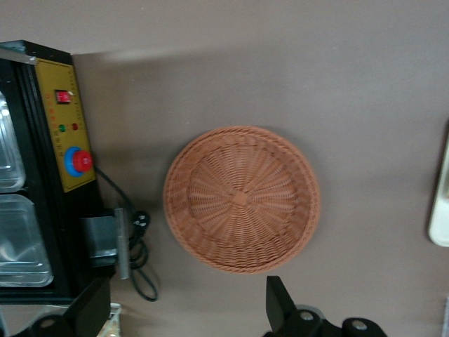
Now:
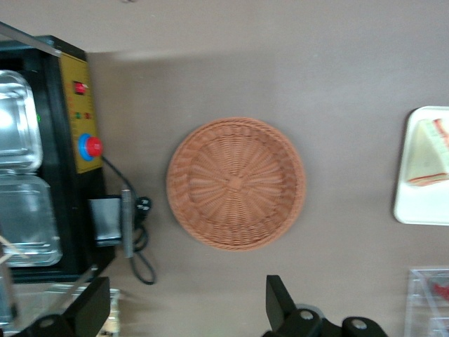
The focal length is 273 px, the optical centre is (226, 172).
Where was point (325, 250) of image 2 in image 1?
[344, 273]
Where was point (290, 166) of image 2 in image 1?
[302, 180]
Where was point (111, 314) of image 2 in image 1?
[112, 332]
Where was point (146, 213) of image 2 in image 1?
[143, 228]
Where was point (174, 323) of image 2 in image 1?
out of view
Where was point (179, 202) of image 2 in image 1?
[177, 220]
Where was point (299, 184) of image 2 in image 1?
[313, 202]
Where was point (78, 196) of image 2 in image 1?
[67, 217]
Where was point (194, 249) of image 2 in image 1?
[197, 267]
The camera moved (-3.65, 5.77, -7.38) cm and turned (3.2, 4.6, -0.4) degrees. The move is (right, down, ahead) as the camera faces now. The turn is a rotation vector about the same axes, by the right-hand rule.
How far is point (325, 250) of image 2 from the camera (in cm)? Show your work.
In image 1: (344, 273)
Lens distortion: small
With the camera's turn undone = (344, 273) rotated by (-3.2, -4.6, 0.4) degrees = (320, 288)
Parallax in y = 288 - 250 = 38 px
Pixels from centre = 288 - 172 = 116 px
Depth = (focal length * move down - pixels from centre * move ahead) / parallax = (273 * 5.77 - 116 * (-7.38)) / 38 = (1575.21 - (-856.08)) / 38 = 2431.29 / 38 = 64.0 cm
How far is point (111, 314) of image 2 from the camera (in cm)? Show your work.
In image 1: (112, 332)
Lens distortion: small
With the camera's turn undone = (112, 332) rotated by (-3.2, -4.6, 0.4) degrees = (79, 359)
Parallax in y = 359 - 314 = 45 px
Pixels from centre = 359 - 172 = 187 px
Depth = (focal length * move down - pixels from centre * move ahead) / parallax = (273 * 5.77 - 187 * (-7.38)) / 45 = (1575.21 - (-1380.06)) / 45 = 2955.27 / 45 = 65.7 cm
